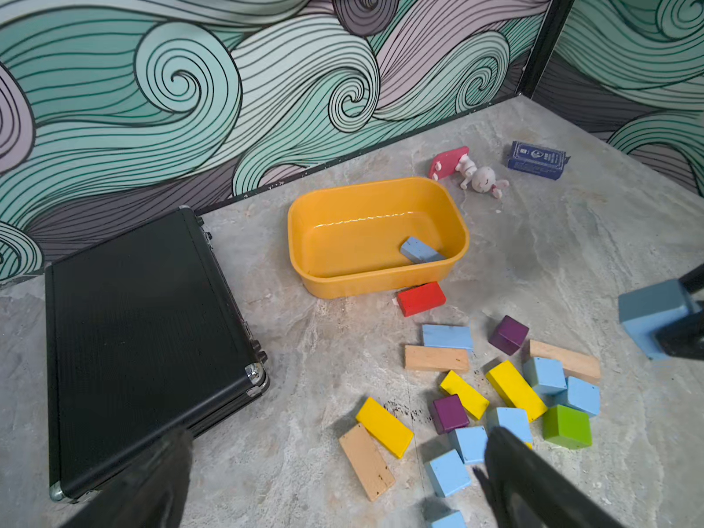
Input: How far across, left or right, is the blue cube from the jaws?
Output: right by 18.1 centimeters
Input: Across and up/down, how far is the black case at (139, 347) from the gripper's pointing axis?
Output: left by 22.4 centimeters, then down by 13.8 centimeters
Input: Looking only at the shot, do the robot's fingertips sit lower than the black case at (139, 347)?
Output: yes
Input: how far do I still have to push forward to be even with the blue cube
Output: 7.7 centimeters
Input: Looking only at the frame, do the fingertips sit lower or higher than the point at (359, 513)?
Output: higher
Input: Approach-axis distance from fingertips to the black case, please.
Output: 20.0 centimeters
